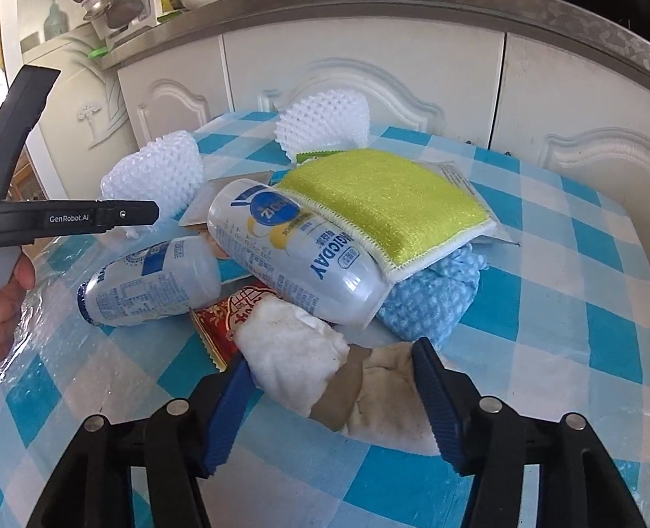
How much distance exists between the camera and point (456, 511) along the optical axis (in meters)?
0.091

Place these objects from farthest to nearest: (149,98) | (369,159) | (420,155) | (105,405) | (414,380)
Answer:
(149,98)
(420,155)
(369,159)
(105,405)
(414,380)

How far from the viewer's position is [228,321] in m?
0.149

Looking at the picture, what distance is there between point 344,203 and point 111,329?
0.170 meters

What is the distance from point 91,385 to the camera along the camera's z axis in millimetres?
137

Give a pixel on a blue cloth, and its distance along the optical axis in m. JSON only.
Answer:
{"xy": [430, 297], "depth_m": 0.141}

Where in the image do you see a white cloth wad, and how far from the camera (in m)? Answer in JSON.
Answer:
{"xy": [330, 364], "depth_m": 0.108}

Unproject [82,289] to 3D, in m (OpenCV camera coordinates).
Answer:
(-0.153, 0.015, 0.149)

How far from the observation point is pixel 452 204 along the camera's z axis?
0.511ft

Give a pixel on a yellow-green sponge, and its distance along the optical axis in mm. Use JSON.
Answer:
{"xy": [386, 203], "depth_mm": 154}

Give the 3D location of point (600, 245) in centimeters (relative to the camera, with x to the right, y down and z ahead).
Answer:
(25.1, -1.9, 19.7)

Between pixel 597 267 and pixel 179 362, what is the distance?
311 mm

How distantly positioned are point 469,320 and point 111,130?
93.9 cm

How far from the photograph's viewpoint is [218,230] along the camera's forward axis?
0.145m

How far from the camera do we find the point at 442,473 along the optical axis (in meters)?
0.105

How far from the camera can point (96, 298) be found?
0.142 meters

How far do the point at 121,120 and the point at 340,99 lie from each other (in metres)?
0.764

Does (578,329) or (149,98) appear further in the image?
(149,98)

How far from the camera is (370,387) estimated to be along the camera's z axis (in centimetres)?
10.6

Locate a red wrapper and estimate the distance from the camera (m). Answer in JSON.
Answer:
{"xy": [226, 319], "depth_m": 0.149}

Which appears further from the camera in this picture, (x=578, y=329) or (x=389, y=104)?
(x=389, y=104)
